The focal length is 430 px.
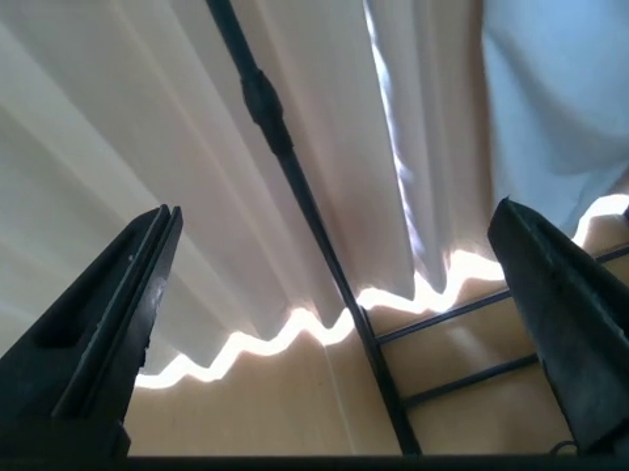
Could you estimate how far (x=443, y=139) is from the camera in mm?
766

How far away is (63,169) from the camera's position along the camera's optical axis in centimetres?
64.9

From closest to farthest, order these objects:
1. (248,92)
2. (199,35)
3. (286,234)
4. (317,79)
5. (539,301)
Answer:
1. (539,301)
2. (248,92)
3. (199,35)
4. (317,79)
5. (286,234)

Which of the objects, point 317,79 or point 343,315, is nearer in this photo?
point 317,79

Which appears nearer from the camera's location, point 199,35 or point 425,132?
point 199,35

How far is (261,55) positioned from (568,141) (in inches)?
17.50

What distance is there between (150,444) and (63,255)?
0.650 meters

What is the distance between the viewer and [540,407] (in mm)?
910

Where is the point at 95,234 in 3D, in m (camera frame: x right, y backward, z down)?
(-0.395, -0.756, -0.001)

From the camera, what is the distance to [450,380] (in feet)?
3.265

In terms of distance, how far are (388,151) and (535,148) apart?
22.4 cm

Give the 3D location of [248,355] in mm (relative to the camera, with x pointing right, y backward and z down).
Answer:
(-187, -1198, 337)

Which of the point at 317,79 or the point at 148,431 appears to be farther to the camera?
the point at 148,431

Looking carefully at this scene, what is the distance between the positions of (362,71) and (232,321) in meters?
0.698

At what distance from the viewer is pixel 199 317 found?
1.050m

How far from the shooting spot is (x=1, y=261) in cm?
73.0

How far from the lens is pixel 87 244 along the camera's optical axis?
2.490 ft

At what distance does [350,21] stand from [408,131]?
0.713ft

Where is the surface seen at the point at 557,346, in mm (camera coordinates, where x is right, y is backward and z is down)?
(58, -103, 26)

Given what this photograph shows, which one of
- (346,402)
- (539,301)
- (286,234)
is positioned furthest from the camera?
(346,402)

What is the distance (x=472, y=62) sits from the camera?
0.657 metres

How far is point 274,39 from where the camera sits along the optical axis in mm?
576

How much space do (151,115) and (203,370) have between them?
2.688 ft
